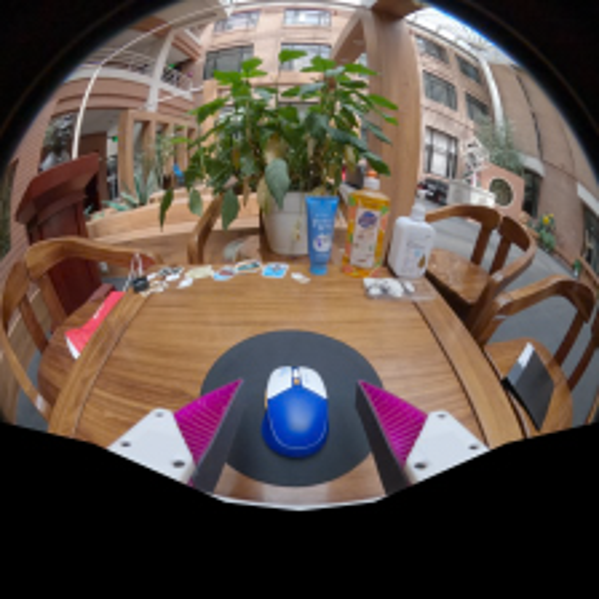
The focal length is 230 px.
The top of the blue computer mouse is 0.039 m above the tabletop.
